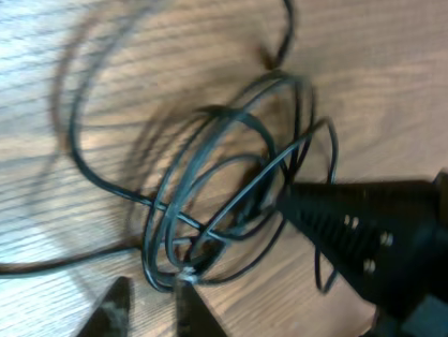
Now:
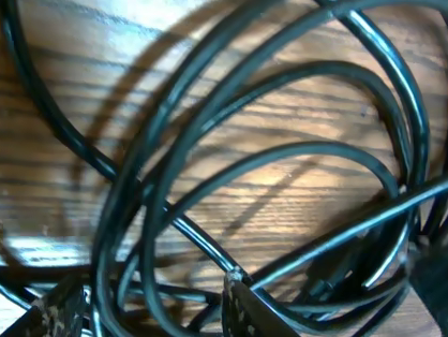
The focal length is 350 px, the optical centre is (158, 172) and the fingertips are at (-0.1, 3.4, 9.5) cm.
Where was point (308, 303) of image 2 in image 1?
[238, 228]
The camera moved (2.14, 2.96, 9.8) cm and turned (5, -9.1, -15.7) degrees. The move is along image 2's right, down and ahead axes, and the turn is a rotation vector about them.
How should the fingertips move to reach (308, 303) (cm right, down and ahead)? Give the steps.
Same point in image 1: (238, 228)
Lens distortion: small, but there's too little parallax to triangulate reliably
Depth by eye ≈ 13.9 cm
Right of the camera = (x − centre x) × depth ÷ focal length = (308 − 158) × 13.9 ÷ 350 = 6.0 cm
Down from the camera = (y − centre y) × depth ÷ focal length = (303 − 172) × 13.9 ÷ 350 = 5.2 cm
Offset = (right, down, depth) − fingertips = (6.0, 5.2, 13.9) − (-0.1, 3.4, 9.5) = (6.1, 1.8, 4.4) cm
Is that point where the fingertips would close? no
